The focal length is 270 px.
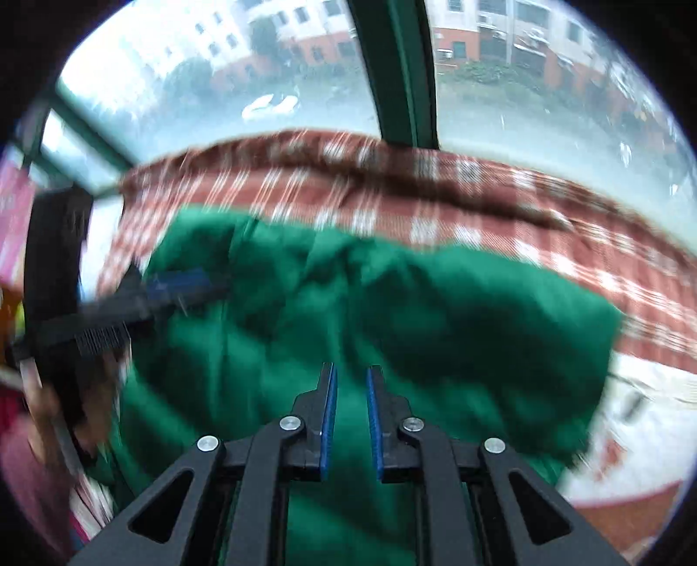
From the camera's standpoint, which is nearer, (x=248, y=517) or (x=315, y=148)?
(x=248, y=517)

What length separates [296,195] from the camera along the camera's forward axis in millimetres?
285

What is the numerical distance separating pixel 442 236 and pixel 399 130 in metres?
0.117

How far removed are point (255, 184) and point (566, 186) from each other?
0.375m

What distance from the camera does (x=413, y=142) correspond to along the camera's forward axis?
0.235 meters

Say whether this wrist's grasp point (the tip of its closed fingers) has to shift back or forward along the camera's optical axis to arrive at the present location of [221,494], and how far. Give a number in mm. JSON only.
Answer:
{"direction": "back", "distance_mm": 76}

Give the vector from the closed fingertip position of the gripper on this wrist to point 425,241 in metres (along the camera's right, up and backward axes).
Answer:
(0.068, 0.090, -0.106)

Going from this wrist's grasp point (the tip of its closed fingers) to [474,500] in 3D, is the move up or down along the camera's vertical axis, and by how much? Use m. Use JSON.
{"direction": "down", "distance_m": 0.020}

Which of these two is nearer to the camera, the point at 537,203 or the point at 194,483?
the point at 194,483

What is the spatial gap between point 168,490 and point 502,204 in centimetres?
30.0

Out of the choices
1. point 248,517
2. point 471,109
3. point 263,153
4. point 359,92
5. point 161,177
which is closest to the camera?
point 248,517

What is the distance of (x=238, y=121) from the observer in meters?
0.336

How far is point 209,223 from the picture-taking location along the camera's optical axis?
0.707 feet

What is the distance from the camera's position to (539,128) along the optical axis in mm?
190

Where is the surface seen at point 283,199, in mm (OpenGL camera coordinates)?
(-77, 117, -287)

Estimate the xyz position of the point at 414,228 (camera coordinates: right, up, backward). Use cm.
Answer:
(6.0, 6.8, -24.2)

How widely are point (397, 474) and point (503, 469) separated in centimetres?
3.0

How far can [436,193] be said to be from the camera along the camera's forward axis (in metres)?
0.241

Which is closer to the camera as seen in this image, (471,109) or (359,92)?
(471,109)

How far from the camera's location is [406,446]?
0.222 feet

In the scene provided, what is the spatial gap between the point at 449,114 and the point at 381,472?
1.052ft

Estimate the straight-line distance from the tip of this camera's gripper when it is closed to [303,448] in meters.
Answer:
0.064

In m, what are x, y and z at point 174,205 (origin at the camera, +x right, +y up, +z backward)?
(-0.283, 0.153, -0.343)

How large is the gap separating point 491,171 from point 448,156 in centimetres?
4.7

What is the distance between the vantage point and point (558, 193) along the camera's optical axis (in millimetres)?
209

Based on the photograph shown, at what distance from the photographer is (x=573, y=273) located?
0.627ft

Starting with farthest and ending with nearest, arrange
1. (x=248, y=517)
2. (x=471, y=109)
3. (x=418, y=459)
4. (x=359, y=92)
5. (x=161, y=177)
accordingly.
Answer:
(x=161, y=177) > (x=359, y=92) > (x=471, y=109) > (x=418, y=459) > (x=248, y=517)
